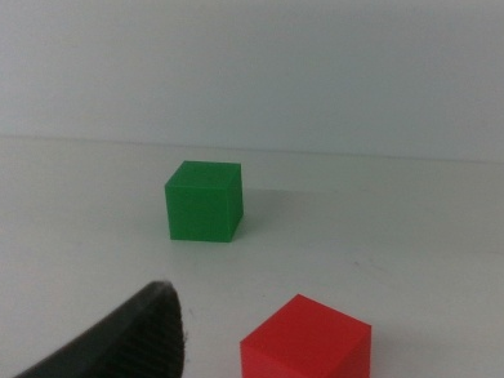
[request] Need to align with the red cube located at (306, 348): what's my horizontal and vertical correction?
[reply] 0.017 m left, then 0.108 m down.
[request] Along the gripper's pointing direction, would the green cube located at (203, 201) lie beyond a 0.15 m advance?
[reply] Yep.
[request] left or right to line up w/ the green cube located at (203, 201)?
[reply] Left.
